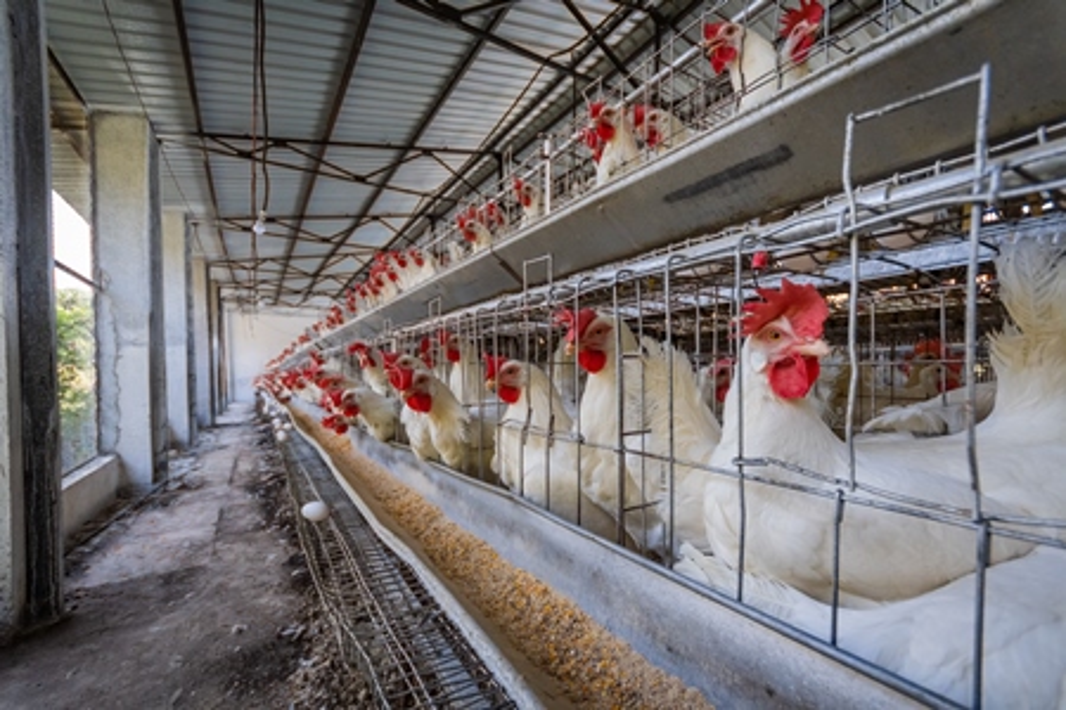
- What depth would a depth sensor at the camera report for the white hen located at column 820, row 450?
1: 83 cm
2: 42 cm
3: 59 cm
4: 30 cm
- 2
